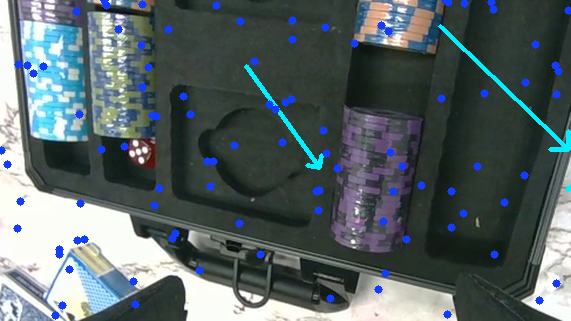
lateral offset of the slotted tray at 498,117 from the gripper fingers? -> 87 mm to the right
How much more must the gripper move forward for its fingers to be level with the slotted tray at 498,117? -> ~108 mm
